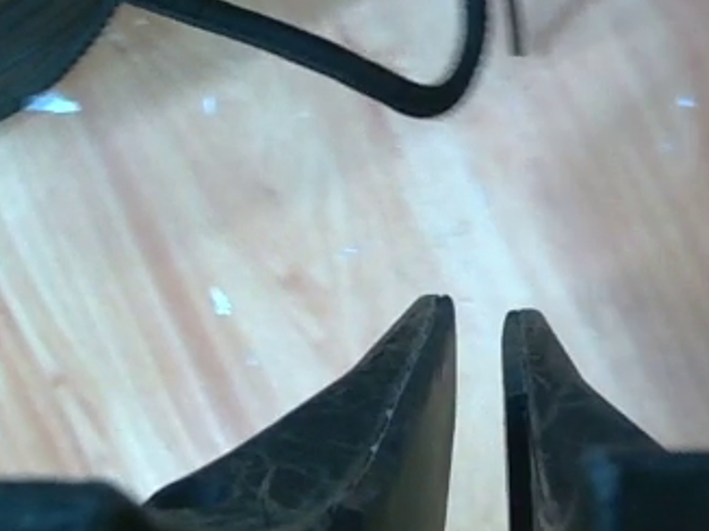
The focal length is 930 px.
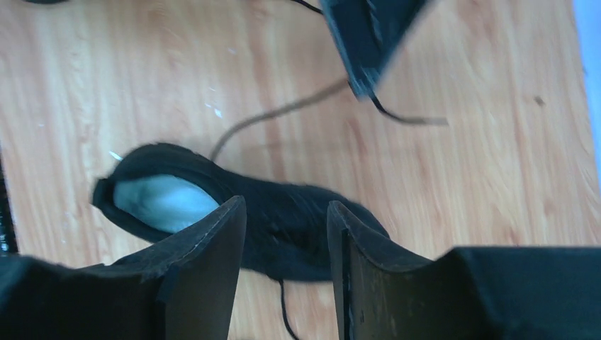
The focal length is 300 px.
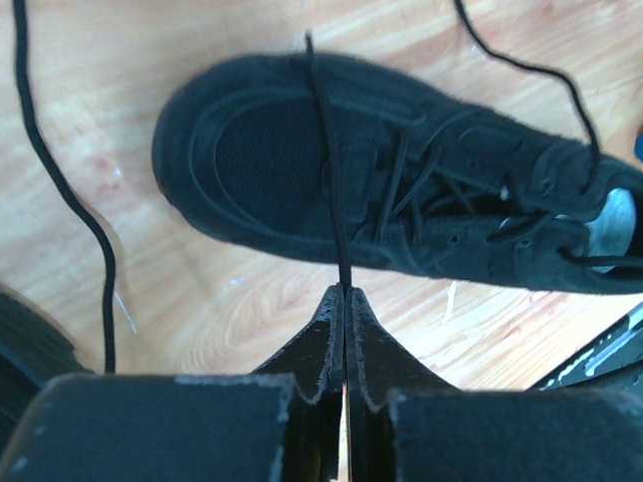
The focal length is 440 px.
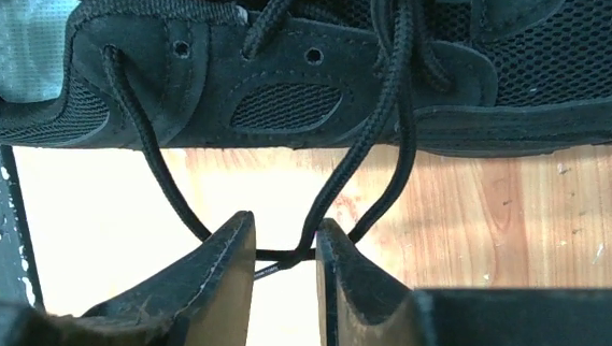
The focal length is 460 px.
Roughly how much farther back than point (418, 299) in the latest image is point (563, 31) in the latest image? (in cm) It's 6.5 cm deeper.
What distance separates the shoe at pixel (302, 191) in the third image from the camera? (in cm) 17.9 cm, roughly.
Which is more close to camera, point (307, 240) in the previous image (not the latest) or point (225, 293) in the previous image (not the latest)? Should be point (307, 240) in the previous image (not the latest).
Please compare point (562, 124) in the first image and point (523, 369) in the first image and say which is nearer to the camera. Looks like point (523, 369) in the first image.
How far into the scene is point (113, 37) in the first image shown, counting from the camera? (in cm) Estimated at 22.3 cm.
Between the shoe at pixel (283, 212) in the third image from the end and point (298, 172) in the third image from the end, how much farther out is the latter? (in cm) About 8.7 cm.
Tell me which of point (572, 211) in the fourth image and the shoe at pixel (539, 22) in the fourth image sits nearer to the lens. The shoe at pixel (539, 22) in the fourth image is closest.
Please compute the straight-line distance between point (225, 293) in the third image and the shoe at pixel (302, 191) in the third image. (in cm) Close to 8.6 cm.
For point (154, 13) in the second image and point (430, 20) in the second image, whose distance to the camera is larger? It would be point (430, 20) in the second image.
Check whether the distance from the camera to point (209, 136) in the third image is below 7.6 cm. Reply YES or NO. NO
